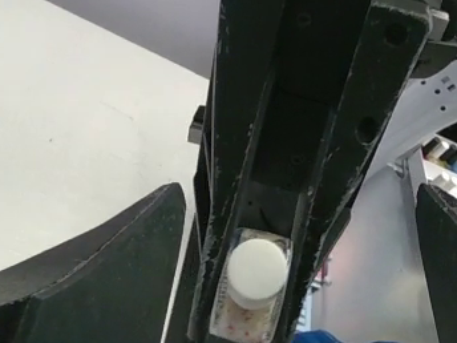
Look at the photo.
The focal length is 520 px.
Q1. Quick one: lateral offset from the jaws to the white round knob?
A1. Left by 1.0 centimeters

